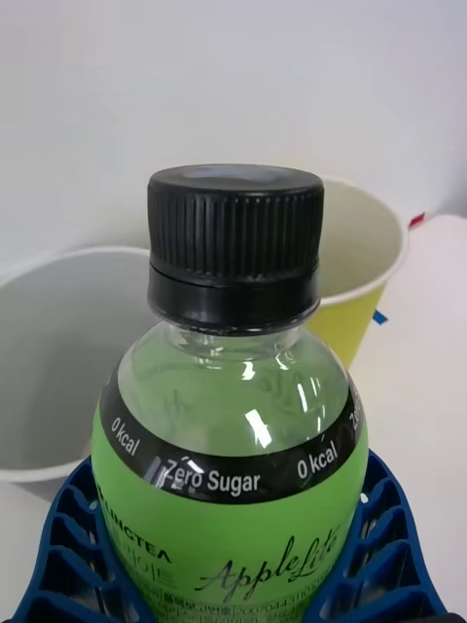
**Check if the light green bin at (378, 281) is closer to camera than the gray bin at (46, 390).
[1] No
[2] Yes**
2

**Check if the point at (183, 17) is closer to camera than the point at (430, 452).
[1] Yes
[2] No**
1

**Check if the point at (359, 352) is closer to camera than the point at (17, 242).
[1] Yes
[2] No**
2

